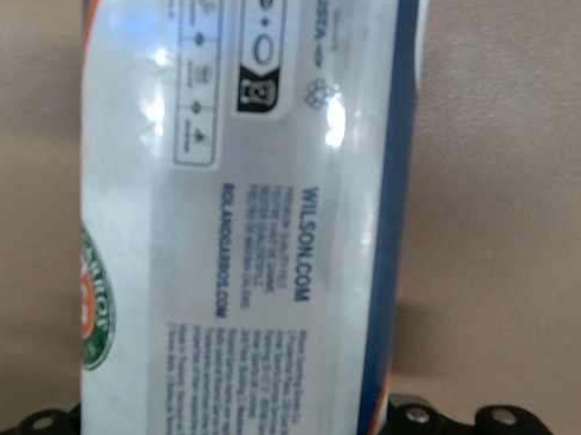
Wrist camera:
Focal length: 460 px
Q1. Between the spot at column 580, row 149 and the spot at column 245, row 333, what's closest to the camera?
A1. spot at column 245, row 333

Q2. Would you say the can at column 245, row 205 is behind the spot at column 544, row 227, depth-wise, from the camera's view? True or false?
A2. False.

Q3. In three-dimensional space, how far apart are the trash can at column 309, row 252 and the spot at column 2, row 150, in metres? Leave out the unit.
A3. No trash can in view.

